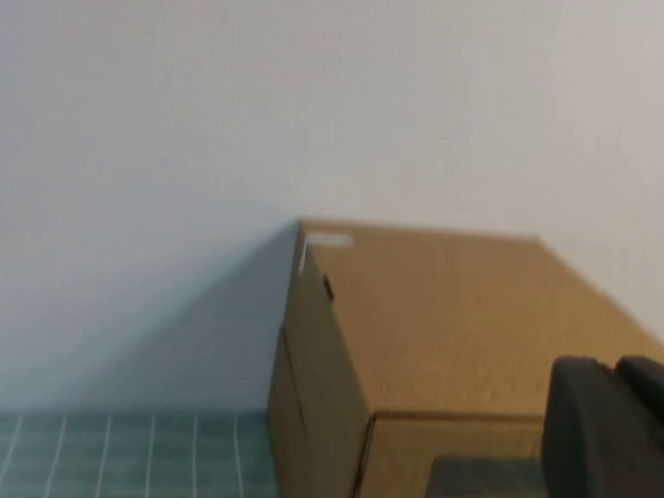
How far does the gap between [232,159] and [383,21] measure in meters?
0.176

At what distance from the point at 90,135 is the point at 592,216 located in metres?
0.490

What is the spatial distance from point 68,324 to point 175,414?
142 mm

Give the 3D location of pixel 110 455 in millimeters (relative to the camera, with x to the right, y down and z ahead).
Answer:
(-206, 192, 658)

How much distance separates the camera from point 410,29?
0.606m

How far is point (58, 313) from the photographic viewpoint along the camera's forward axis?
672mm

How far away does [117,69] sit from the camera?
0.582 meters

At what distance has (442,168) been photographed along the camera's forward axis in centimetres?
67.3

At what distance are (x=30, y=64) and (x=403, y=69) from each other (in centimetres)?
30.7

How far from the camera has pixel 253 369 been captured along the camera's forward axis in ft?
2.417

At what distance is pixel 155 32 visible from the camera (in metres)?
0.574

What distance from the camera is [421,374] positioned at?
46.0cm

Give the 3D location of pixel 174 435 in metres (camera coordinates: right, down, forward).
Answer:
(-0.156, 0.185, 0.700)

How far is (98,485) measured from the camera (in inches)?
24.49

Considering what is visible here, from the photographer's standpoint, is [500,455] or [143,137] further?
[143,137]

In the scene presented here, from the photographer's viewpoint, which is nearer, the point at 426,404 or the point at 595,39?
the point at 426,404

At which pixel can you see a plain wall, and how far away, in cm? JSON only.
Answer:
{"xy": [318, 86], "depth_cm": 61.5}
